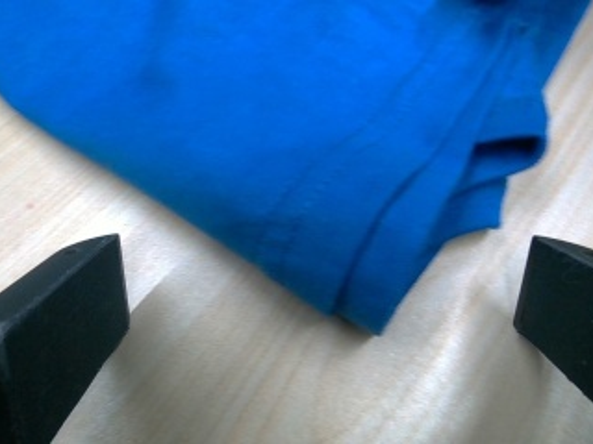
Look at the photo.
**What is the depth value of the cloth seen at (280, 119), in cm? Tell me briefly.**
From the lens, the cloth seen at (280, 119) is about 10.4 cm away.

**What is the depth value of the spot at (91, 191), in cm? Tell me briefly.**
From the lens, the spot at (91, 191) is about 11.1 cm away.

**What is the depth value of the spot at (410, 143), in cm? Tell me briefly.**
From the lens, the spot at (410, 143) is about 10.1 cm away.

**What is the depth value of the spot at (86, 169), in cm? Tell me briefly.**
From the lens, the spot at (86, 169) is about 11.4 cm away.

**What is the depth value of the spot at (47, 97), in cm? Tell me briefly.**
From the lens, the spot at (47, 97) is about 12.2 cm away.

